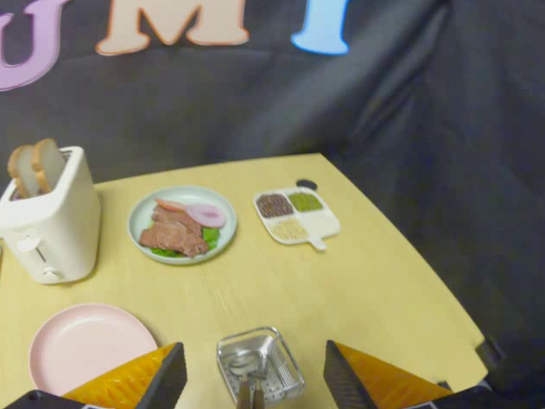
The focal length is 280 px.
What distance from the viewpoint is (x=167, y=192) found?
54.8 centimetres

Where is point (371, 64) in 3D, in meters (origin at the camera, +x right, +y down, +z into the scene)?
(0.275, -0.456, 0.664)

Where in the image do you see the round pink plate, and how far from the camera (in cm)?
(89, 348), 27.6 cm

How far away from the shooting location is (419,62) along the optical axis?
67.0 cm

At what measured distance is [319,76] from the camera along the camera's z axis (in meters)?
0.669

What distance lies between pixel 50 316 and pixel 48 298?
3.8 cm

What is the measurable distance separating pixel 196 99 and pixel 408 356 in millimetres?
743

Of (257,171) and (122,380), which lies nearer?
(122,380)

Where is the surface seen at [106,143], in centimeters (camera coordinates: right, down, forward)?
(-40.2, -18.5, 59.9)

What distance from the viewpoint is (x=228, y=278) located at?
43.8 cm

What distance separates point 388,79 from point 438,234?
565 mm

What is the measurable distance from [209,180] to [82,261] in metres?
0.362

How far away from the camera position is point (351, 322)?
40.1 centimetres

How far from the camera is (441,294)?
0.474m

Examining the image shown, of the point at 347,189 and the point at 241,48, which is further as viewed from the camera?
the point at 347,189

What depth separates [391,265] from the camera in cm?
52.5

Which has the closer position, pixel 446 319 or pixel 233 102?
pixel 446 319

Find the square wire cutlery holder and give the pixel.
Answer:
(260, 366)

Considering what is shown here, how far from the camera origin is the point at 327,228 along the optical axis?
56.2 cm
